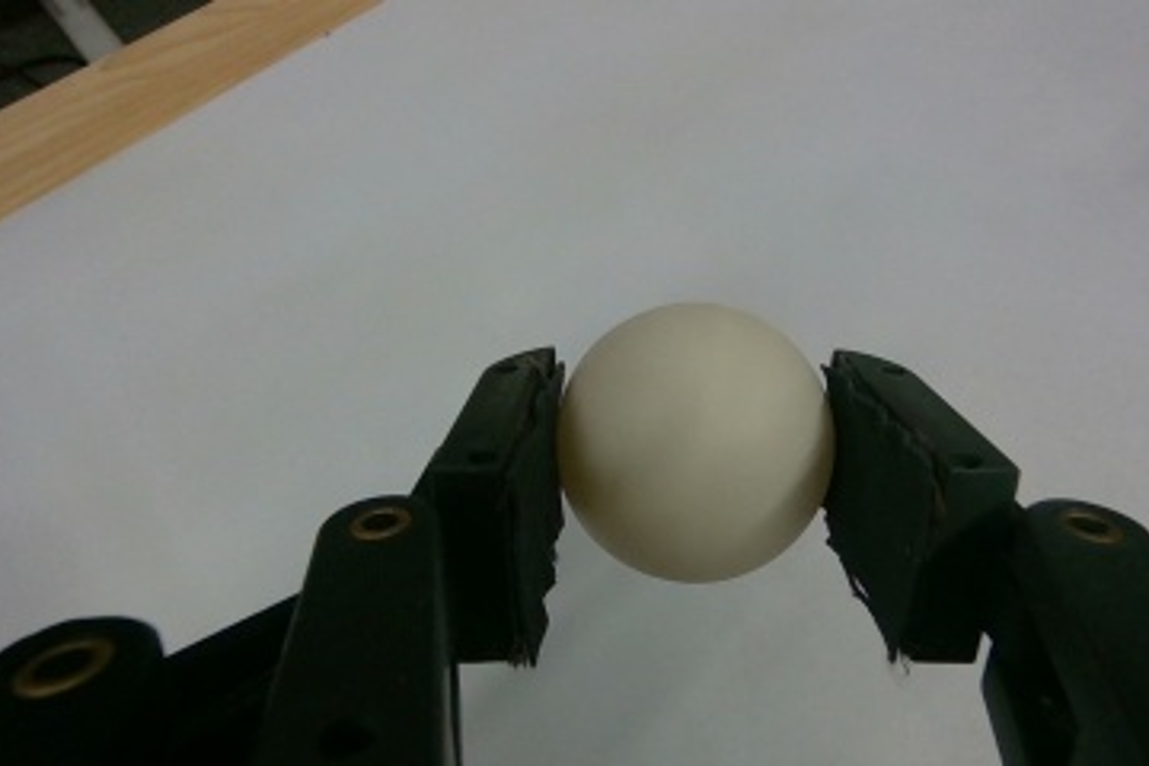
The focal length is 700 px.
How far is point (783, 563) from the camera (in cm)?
19.8
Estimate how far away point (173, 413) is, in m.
0.226
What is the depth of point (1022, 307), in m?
0.234
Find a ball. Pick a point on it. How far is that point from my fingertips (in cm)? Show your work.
Where the fingertips would meet: at (688, 429), depth ≈ 11.4 cm
Ball: at (697, 432), depth ≈ 7.9 cm
Ahead = object depth - fingertip depth = 7.9 - 11.4 = -3.5 cm
Right of the fingertips ≈ -0.2 cm
Down from the fingertips ≈ -0.2 cm
Total distance = sqrt(ahead^2 + right^2 + down^2) = sqrt((-3.5)^2 + (-0.2)^2 + (-0.2)^2) = 3.5 cm
